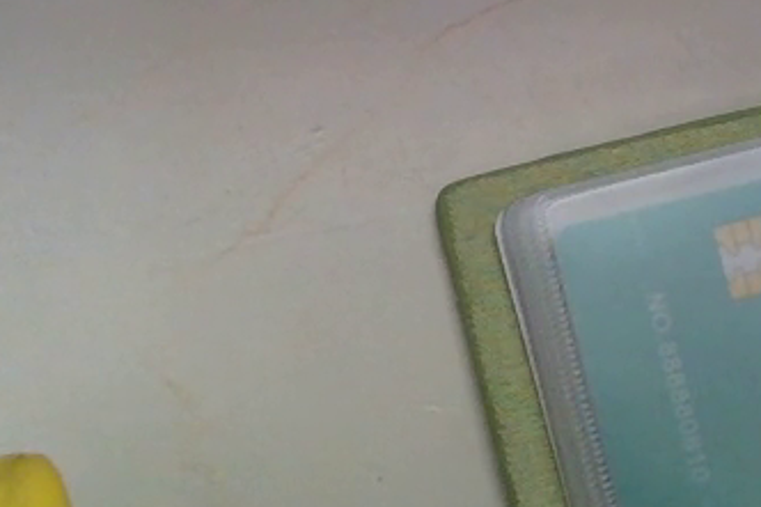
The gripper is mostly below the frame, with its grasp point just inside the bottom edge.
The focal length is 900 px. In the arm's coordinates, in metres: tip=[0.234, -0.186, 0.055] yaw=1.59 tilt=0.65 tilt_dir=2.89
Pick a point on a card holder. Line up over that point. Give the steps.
Card holder: at (523, 466)
Going straight down, the gripper lands at: (464, 447)
Gap right in the picture ~ 0.008 m
Gap up in the picture ~ -0.003 m
Picture right, in the arm's axes = (cos(yaw), sin(yaw)) = (cos(1.59), sin(1.59)) = (-0.019, 1.000)
Picture up, in the arm's axes = (-sin(yaw), cos(yaw)) = (-1.000, -0.019)
Move = gap right * picture right + gap up * picture up = 0.008 * (-0.019, 1.000) + (-0.003) * (-1.000, -0.019) = (0.003, 0.008) m
Target = tip + move = (0.234, -0.186) + (0.003, 0.008) = (0.237, -0.178) m
Distance to move = sqrt(0.003**2 + 0.008**2) = 0.009 m
Lined up before the move (within 0.02 m)? 0.009 < 0.02, so yes
